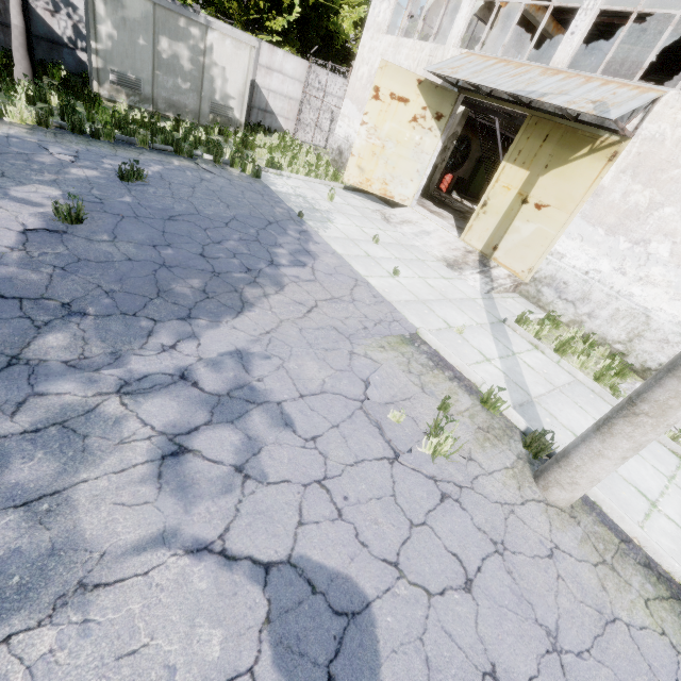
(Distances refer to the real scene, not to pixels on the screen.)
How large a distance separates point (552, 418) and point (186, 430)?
5489 mm

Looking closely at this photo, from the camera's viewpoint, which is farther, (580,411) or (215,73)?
(215,73)

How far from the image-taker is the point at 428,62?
12.2 meters

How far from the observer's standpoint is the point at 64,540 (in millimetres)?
2330

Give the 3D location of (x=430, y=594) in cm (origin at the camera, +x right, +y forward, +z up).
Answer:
(75, 284, -211)

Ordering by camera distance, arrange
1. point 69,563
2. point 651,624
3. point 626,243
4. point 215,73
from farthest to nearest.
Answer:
1. point 215,73
2. point 626,243
3. point 651,624
4. point 69,563

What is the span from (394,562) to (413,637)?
506mm

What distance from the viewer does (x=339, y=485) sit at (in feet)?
11.0

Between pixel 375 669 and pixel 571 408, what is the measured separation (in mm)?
5494

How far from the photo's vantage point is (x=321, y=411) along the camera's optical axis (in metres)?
4.04

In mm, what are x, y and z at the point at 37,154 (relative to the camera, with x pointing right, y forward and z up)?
(-6196, 6969, 3800)

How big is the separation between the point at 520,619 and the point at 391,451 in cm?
178

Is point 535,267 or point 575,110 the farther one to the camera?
point 535,267

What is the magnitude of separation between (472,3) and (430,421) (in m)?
13.8

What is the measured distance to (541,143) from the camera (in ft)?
31.5

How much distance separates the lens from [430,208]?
14984mm

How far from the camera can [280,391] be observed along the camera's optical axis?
4.07 meters

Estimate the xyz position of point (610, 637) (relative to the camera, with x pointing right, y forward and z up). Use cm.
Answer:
(242, 305, -266)

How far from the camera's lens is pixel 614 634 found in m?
3.09

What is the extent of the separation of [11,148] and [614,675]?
11724mm

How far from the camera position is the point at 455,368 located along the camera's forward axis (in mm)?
5812

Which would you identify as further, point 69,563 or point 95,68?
point 95,68

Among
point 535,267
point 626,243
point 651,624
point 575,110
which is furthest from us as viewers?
point 535,267
